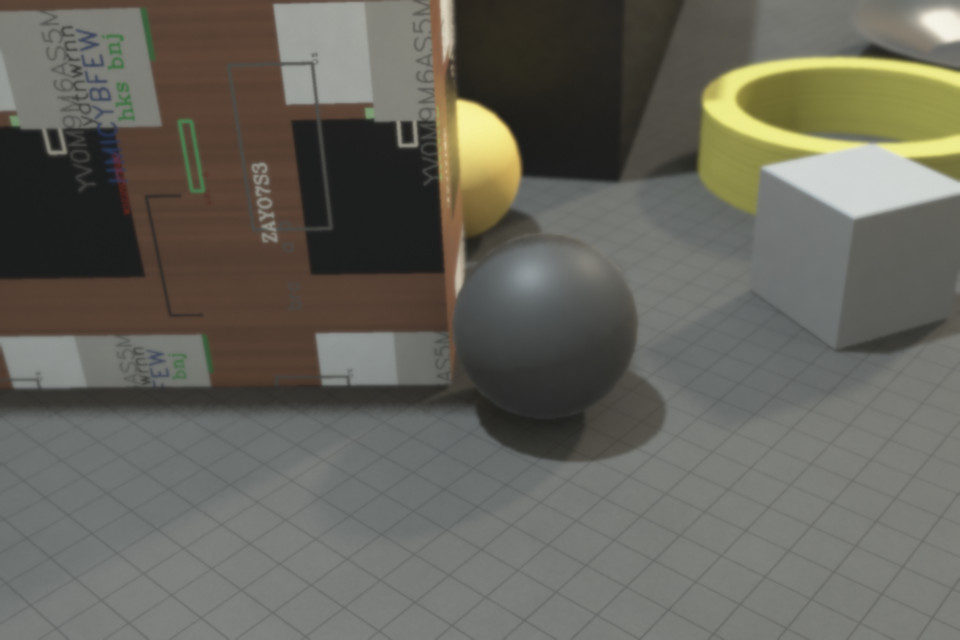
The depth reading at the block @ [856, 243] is 24.4 cm.
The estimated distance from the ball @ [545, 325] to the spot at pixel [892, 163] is 11.1 cm.
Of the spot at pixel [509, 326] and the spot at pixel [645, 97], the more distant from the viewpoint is the spot at pixel [645, 97].
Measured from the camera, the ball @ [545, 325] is 21.3 cm away.
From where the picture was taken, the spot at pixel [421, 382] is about 25.0 cm away.
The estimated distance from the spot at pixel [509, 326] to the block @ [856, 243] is 8.6 cm.
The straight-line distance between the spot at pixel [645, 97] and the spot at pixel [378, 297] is 20.6 cm.
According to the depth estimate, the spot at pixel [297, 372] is 25.0 cm from the camera.
